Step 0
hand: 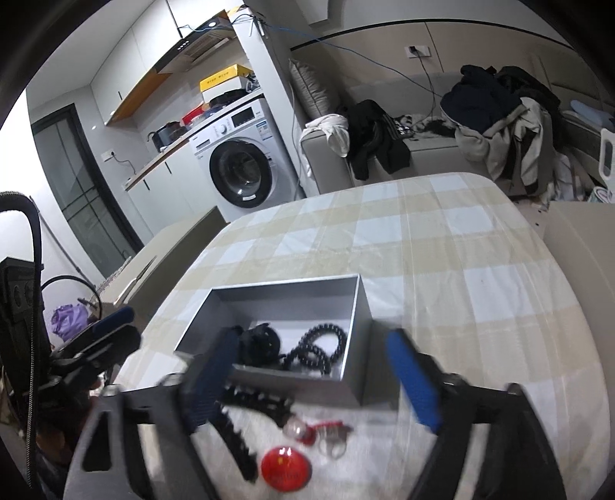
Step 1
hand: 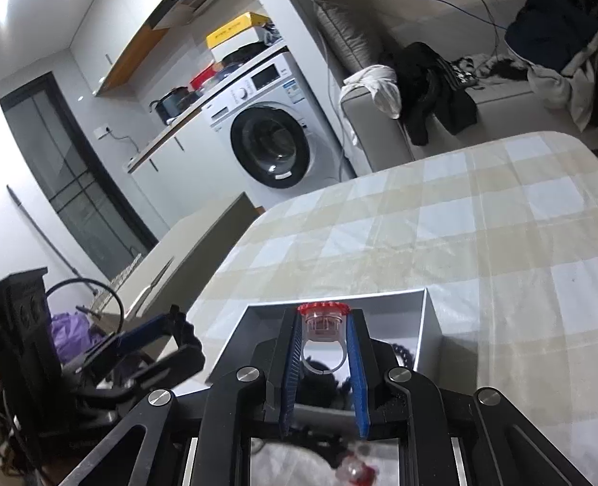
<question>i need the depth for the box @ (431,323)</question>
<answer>7.5 inches.</answer>
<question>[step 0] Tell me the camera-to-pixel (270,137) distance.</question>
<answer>47.1 inches.</answer>
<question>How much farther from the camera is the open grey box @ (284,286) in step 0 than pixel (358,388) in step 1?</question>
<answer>6.3 inches.</answer>
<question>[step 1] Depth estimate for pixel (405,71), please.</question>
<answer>40.4 inches.</answer>
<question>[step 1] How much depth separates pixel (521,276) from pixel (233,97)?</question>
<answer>45.2 inches.</answer>
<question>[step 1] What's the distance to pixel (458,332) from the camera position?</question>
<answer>8.5 inches.</answer>
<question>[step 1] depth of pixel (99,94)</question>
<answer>75.6 inches.</answer>
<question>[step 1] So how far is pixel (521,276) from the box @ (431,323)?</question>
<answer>4.5 inches.</answer>
